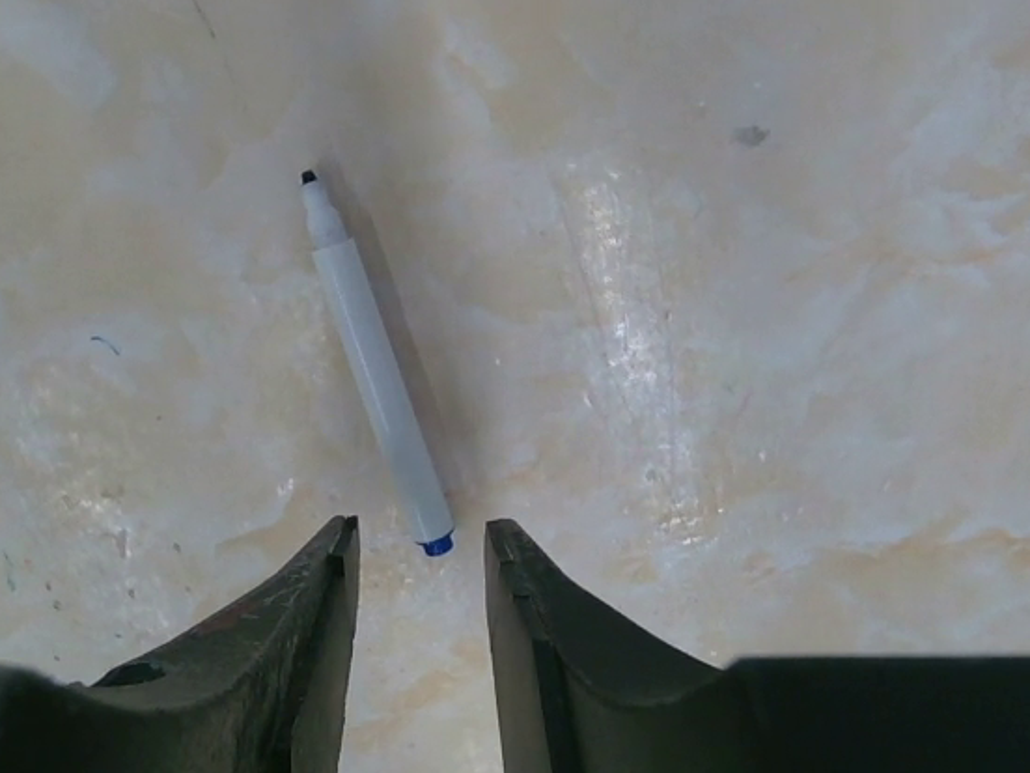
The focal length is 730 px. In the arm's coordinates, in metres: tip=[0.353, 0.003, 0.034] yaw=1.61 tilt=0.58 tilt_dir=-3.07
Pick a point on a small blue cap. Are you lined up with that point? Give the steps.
Small blue cap: pixel (445, 544)
Where the gripper would land: (426, 499)
Gap right in the picture ≈ 0.005 m
Gap up in the picture ≈ -0.011 m
Picture right, in the arm's axes = (cos(yaw), sin(yaw)) = (cos(1.61), sin(1.61)) = (-0.039, 0.999)
Picture up, in the arm's axes = (-sin(yaw), cos(yaw)) = (-0.999, -0.039)
Move = gap right × picture right + gap up × picture up = 0.005 × (-0.039, 0.999) + (-0.011) × (-0.999, -0.039) = (0.011, 0.005) m
New position = tip + move = (0.353, 0.003) + (0.011, 0.005) = (0.364, 0.008) m
Distance to move = √(0.011² + 0.005²) = 0.012 m
Lined up (within 0.02 m)? 0.012 < 0.02, so yes
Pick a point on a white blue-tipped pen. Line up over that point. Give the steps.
White blue-tipped pen: pixel (336, 254)
Where the gripper would land: (426, 499)
Gap right in the picture ≈ -0.018 m
Gap up in the picture ≈ 0.053 m
Picture right, in the arm's axes = (cos(yaw), sin(yaw)) = (cos(1.61), sin(1.61)) = (-0.039, 0.999)
Picture up, in the arm's axes = (-sin(yaw), cos(yaw)) = (-0.999, -0.039)
Move = gap right × picture right + gap up × picture up = -0.018 × (-0.039, 0.999) + 0.053 × (-0.999, -0.039) = (-0.052, -0.020) m
New position = tip + move = (0.353, 0.003) + (-0.052, -0.020) = (0.301, -0.017) m
Distance to move = √((-0.052)² + (-0.020)²) = 0.056 m
Already lined up (within 0.02 m)? 0.056 ≥ 0.02, so no
